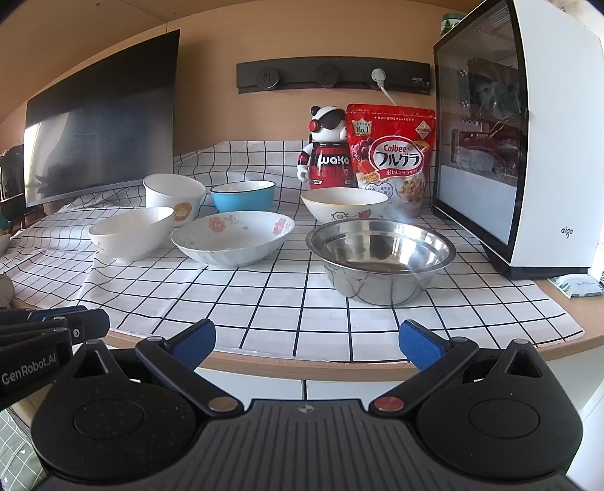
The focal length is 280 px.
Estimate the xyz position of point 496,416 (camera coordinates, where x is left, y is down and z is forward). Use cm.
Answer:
(-4.2, 3.6, 4.4)

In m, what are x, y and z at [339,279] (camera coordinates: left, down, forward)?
(-0.035, 0.028, 0.302)

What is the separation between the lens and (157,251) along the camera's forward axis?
444 mm

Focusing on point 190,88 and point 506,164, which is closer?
point 506,164

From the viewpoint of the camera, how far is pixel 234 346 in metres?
0.237

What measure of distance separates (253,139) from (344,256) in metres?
0.494

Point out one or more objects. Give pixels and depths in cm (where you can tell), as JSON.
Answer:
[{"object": "glossy white computer case", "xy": [547, 151]}, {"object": "blue bowl", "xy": [244, 196], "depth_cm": 52.5}, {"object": "shiny steel bowl", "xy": [381, 261], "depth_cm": 35.6}, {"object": "yellow-rimmed bowl", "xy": [345, 204]}, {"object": "crinkly red cereal bag", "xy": [391, 159], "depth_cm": 57.0}, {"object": "tall white bowl", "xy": [174, 200], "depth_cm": 51.9}]

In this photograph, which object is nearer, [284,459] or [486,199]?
[284,459]

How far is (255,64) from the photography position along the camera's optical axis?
1.998 feet

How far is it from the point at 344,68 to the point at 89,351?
2.425 ft

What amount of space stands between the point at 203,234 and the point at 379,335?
13.32 inches

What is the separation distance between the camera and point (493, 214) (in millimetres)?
366

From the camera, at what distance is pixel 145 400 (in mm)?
51

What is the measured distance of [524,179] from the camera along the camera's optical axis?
0.268 meters

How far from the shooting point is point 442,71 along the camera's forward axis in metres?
0.488

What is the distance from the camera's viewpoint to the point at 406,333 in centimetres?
12.7

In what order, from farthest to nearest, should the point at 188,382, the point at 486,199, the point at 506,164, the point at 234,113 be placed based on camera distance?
the point at 234,113
the point at 486,199
the point at 506,164
the point at 188,382

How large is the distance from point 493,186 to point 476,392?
0.423m
